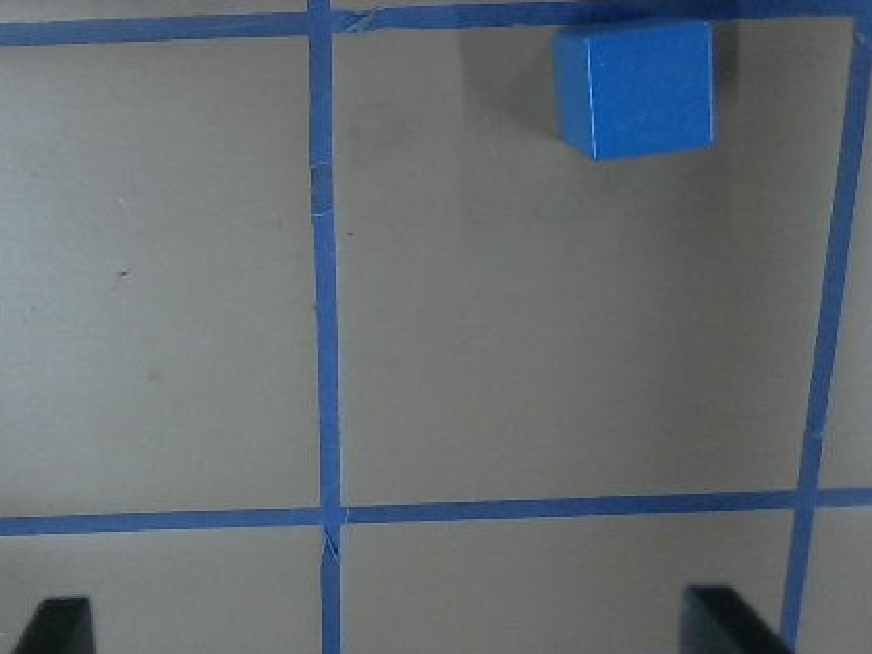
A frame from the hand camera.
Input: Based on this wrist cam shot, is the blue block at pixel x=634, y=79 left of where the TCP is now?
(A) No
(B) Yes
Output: (A)
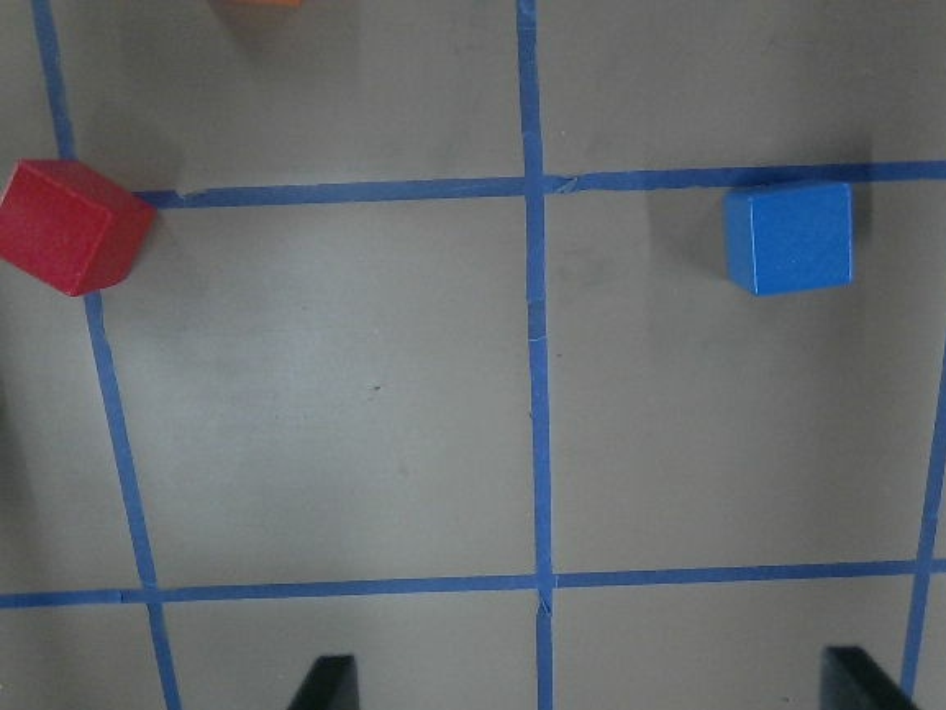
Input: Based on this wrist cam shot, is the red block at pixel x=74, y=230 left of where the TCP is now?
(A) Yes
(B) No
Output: (A)
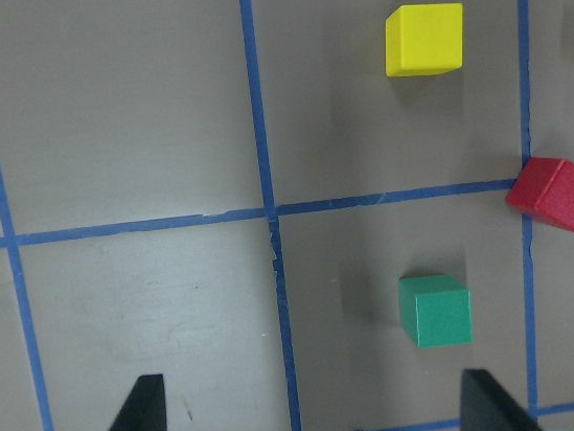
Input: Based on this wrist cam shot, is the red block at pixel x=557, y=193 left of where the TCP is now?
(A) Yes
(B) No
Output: (B)
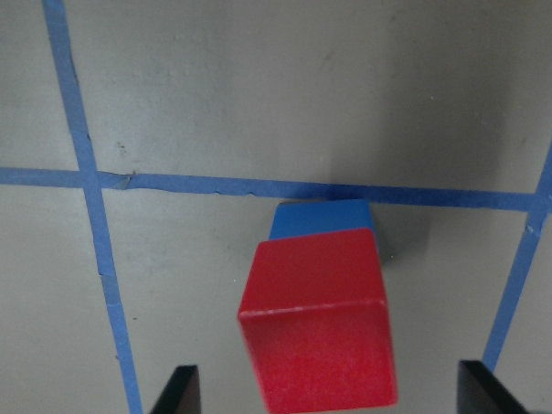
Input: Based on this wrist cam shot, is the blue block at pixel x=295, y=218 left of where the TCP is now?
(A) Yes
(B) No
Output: (A)
